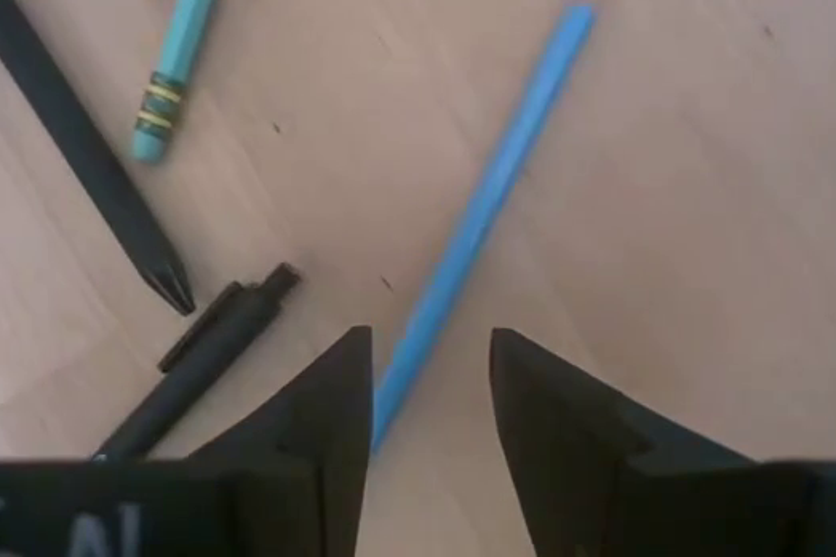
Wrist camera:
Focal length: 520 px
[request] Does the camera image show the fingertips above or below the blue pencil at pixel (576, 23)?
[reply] In the camera image, the fingertips are below the blue pencil at pixel (576, 23).
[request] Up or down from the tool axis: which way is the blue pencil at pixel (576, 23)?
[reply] It's up.
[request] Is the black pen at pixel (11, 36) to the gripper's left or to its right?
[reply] Left, I think.
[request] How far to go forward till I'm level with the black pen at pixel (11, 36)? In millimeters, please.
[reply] 43 mm or so.
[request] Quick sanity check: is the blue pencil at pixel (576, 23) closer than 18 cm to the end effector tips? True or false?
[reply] true
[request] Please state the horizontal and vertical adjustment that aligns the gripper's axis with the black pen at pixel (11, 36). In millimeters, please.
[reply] Move the gripper 105 mm to the left and 64 mm up.
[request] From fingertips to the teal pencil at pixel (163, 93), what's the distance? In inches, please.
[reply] Approximately 3.6 in.
